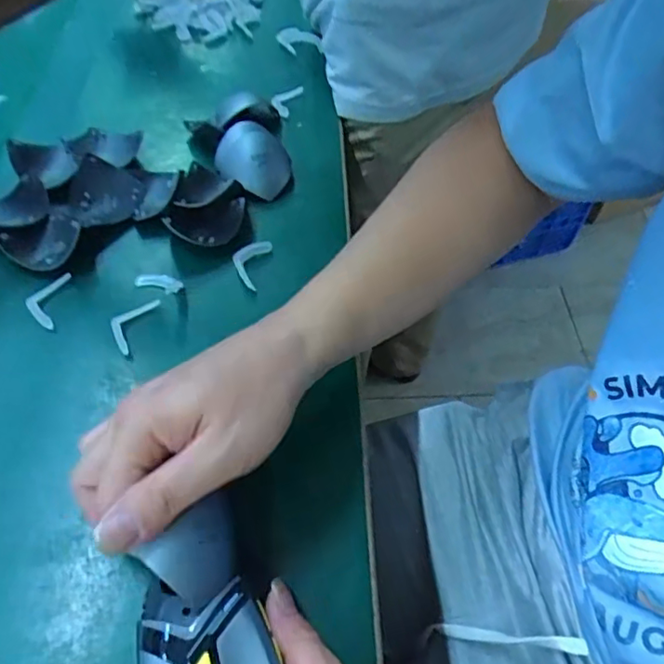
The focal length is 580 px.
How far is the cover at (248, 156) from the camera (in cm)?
48.3
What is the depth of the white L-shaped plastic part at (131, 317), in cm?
40.0
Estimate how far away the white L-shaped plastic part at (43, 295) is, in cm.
40.2
